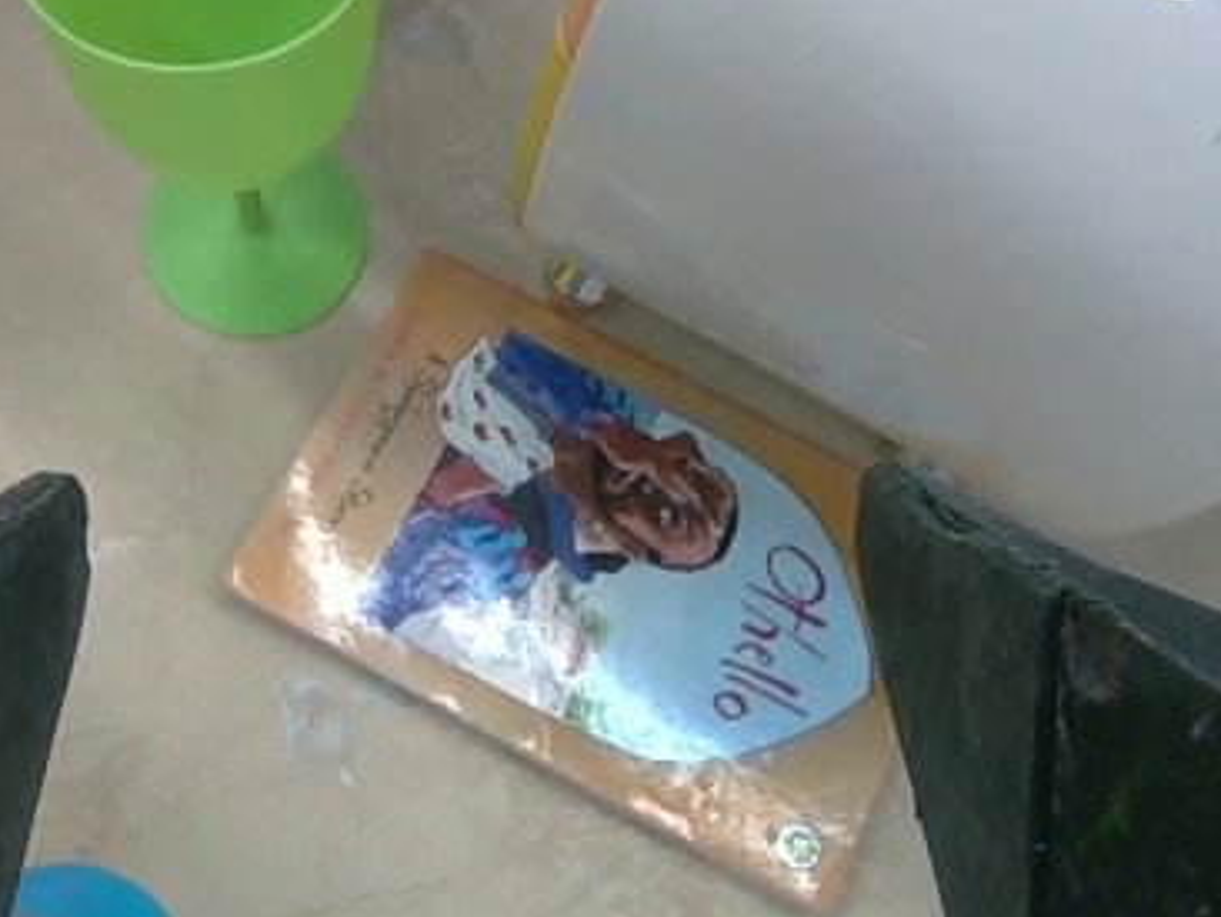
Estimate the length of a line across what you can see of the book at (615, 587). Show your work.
Physical size ≈ 12.8 cm
Edges: (523, 752), (723, 398)
Size in the image = √((723 − 523)² + (752 − 398)²) = 407 px
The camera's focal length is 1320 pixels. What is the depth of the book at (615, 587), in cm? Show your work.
Depth = focal length × physical size / size in the image = 1320 × 12.8 / 407 = 41.5 cm
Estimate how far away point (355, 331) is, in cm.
42.8
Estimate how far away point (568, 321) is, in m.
0.429
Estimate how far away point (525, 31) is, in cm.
47.2
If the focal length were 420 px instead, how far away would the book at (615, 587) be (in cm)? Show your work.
Depth = focal length × physical size / size in the image = 420 × 12.8 / 407 = 13.2 cm
